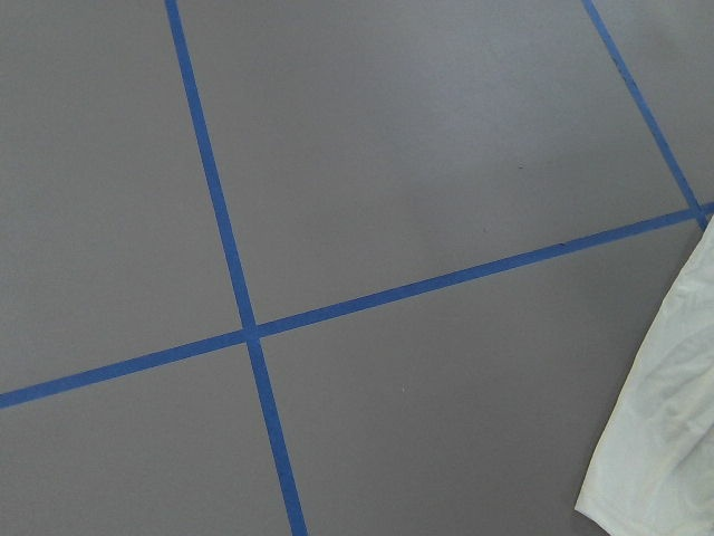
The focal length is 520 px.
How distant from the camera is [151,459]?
0.35m

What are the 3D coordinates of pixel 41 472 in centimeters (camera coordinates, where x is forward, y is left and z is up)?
(34.3, 21.0, -13.4)

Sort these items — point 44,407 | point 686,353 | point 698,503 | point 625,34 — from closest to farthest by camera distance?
point 44,407 < point 698,503 < point 686,353 < point 625,34

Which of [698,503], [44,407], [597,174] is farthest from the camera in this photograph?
[597,174]

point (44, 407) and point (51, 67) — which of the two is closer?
point (44, 407)

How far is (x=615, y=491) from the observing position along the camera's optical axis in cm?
37.3

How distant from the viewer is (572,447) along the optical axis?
385mm

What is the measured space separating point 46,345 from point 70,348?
17mm

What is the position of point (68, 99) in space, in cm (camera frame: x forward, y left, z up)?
(42.8, 23.9, 14.2)

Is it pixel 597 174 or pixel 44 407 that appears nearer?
pixel 44 407

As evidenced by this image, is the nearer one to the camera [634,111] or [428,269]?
[428,269]

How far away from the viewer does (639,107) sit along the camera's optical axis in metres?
0.49

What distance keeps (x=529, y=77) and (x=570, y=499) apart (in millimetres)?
363

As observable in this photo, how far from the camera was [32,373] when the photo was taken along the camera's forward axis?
1.185 ft

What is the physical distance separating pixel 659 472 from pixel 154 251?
1.353 feet

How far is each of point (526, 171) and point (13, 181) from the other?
417 millimetres

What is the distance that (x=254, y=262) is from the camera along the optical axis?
1.320 ft

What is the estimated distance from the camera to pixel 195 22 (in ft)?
1.52

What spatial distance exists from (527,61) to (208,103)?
0.972 ft

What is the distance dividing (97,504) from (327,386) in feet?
0.55

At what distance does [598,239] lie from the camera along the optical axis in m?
0.44

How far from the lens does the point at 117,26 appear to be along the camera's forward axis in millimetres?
454

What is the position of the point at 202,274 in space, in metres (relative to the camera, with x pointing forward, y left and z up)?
(0.395, 0.118, -0.002)
